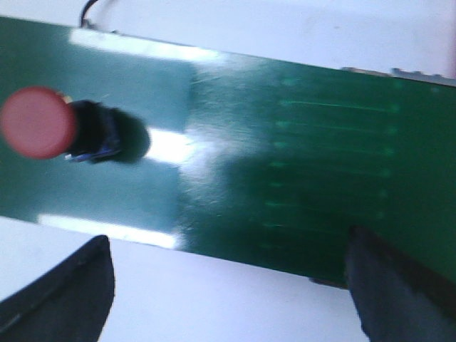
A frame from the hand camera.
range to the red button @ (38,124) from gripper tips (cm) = 12.6
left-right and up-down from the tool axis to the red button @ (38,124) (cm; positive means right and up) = -9.6, 2.7
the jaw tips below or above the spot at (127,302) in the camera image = above
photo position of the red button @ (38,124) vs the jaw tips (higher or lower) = higher
